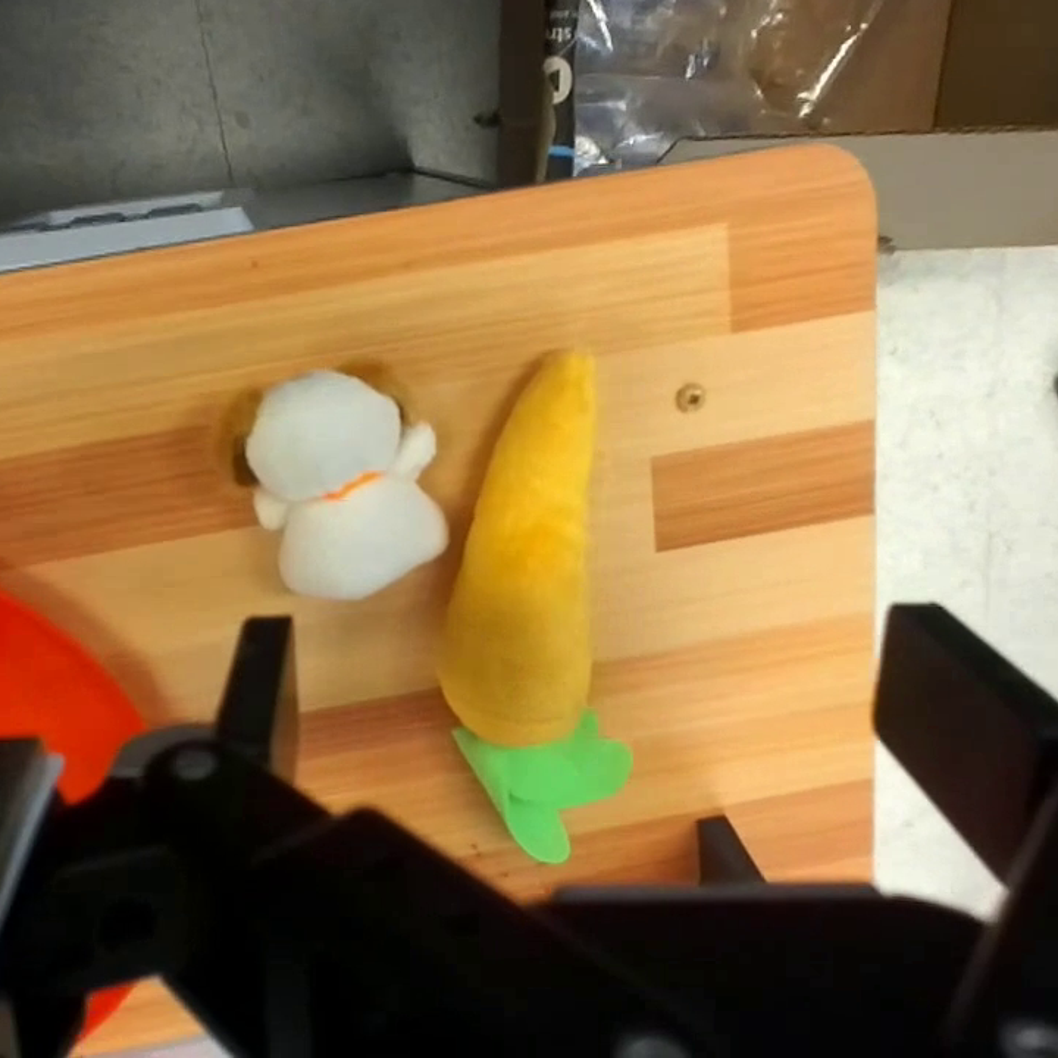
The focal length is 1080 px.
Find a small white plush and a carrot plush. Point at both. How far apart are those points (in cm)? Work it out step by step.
Small white plush: at (334, 453), depth ≈ 26.0 cm
Carrot plush: at (517, 629), depth ≈ 29.0 cm
Offset in the image plane ≈ 6.6 cm
Depth offset = 29.0 − 26.0 = 3.0 cm
Total distance = √(offset in the image plane² + depth offset²) = √(6.6² + 3.0²) = 7.2 cm
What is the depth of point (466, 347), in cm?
29.5
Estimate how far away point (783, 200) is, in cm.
29.1
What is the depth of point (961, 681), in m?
0.132
